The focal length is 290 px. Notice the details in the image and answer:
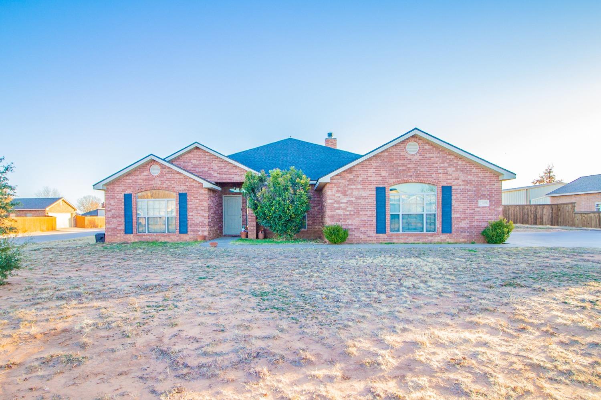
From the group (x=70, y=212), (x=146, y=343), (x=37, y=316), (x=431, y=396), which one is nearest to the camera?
(x=431, y=396)

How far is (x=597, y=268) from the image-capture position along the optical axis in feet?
24.7

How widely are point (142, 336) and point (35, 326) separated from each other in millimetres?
1707

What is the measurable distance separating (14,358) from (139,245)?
36.9 ft

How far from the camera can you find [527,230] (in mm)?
20828

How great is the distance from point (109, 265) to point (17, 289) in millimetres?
2781

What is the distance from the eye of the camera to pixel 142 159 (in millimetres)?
14148

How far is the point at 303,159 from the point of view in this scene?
18.6 meters

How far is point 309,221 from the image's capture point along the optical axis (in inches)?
627

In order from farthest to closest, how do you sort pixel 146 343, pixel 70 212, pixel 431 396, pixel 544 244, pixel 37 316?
pixel 70 212 → pixel 544 244 → pixel 37 316 → pixel 146 343 → pixel 431 396

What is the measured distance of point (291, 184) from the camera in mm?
13891

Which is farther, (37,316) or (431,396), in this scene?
(37,316)

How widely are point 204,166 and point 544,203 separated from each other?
37869 mm

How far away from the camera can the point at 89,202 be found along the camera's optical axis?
75500 millimetres

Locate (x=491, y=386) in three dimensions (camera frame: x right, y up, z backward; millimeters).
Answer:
(1658, -1625, -2512)

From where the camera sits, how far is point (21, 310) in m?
4.59

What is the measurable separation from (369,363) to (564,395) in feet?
5.18

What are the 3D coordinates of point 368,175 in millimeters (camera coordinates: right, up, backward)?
(3055, 1106, -13086)

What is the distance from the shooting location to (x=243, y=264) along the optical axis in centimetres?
858

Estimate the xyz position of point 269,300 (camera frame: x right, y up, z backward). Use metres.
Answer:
(-0.54, -1.77, -5.12)

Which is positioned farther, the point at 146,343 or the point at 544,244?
the point at 544,244

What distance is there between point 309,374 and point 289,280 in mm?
3809

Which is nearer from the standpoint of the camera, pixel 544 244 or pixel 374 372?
pixel 374 372
